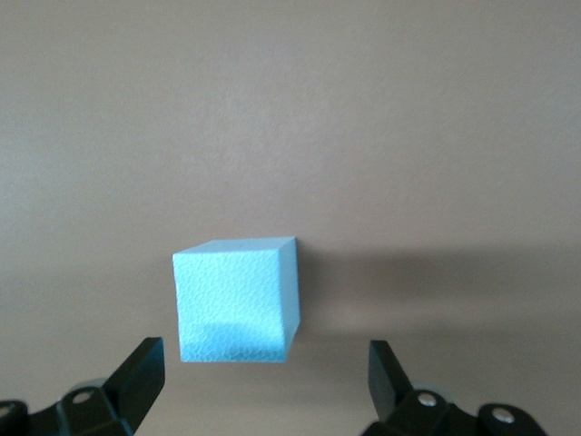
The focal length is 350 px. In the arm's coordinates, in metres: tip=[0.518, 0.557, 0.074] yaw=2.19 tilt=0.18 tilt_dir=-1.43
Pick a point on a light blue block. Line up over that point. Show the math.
Light blue block: pixel (237, 285)
Going straight down, the gripper lands at: (276, 335)
Offset right in the picture ≈ -0.021 m
Offset up in the picture ≈ 0.025 m
Picture right, in the arm's axes = (cos(yaw), sin(yaw)) = (cos(2.19), sin(2.19)) = (-0.580, 0.814)
Picture up, in the arm's axes = (-sin(yaw), cos(yaw)) = (-0.814, -0.580)
Move = offset right * picture right + offset up * picture up = -0.021 * (-0.580, 0.814) + 0.025 * (-0.814, -0.580) = (-0.008, -0.032) m
New position = tip + move = (0.518, 0.557) + (-0.008, -0.032) = (0.510, 0.525) m
Distance to move = sqrt((-0.008)^2 + (-0.032)^2) = 0.033 m
Lined up already (within 0.02 m)? 0.033 >= 0.02, so no
